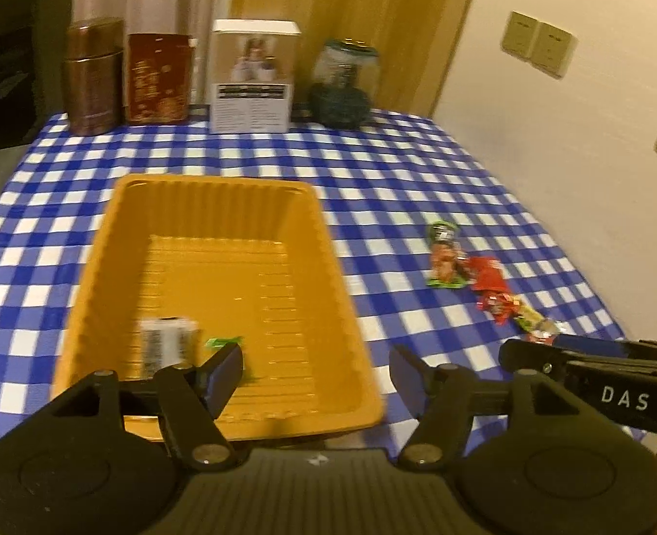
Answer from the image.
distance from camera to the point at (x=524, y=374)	90 mm
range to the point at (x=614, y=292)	441 mm
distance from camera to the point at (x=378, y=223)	474 mm
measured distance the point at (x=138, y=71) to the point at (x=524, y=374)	636 mm
